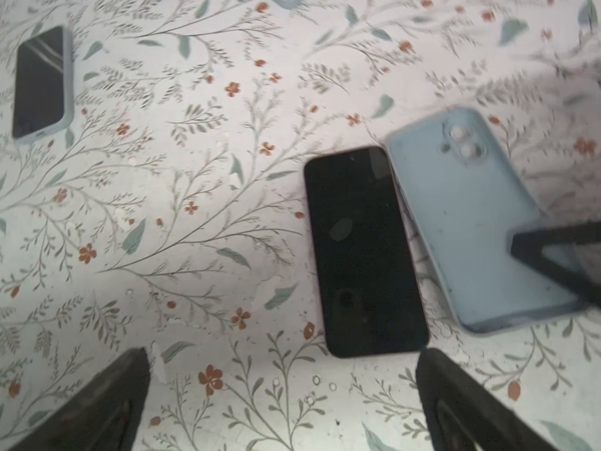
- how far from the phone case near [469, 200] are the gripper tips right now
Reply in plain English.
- The gap between the jaw tips and the phone case near [469, 200] is about 196mm.
